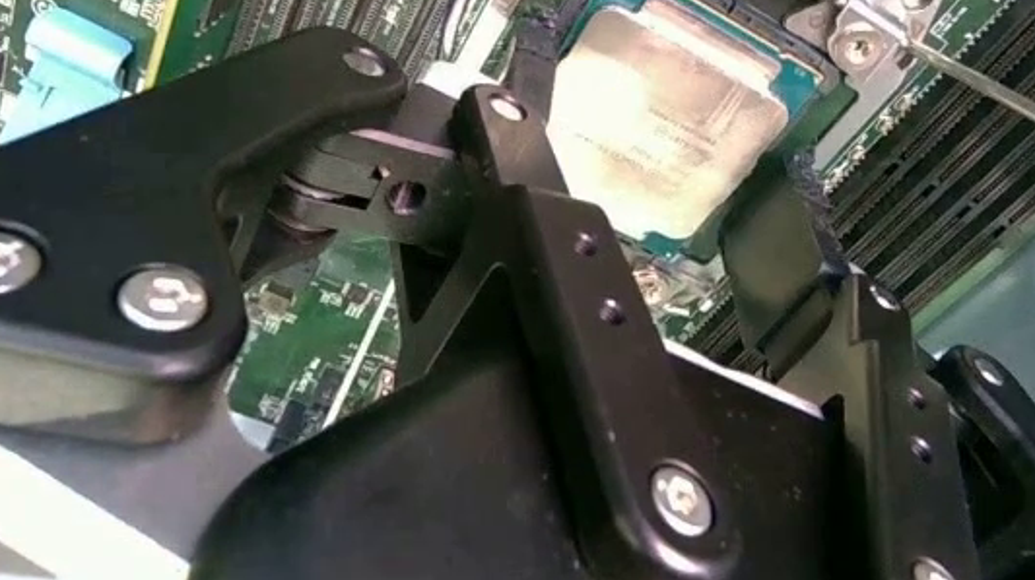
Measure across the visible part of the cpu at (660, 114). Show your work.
Real size ≈ 4.4 cm
Opposite edges: (559, 60), (754, 164)
Apparent size = sqrt((754 - 559)^2 + (164 - 60)^2) = 221 px
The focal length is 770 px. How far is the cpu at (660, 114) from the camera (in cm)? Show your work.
Distance = focal length * real size / apparent size = 770 * 4.4 / 221 = 15.3 cm
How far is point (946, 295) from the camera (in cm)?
17.8
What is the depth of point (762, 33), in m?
0.140
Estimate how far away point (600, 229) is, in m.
0.089
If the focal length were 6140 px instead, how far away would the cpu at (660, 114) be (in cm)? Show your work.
Distance = focal length * real size / apparent size = 6140 * 4.4 / 221 = 122.2 cm
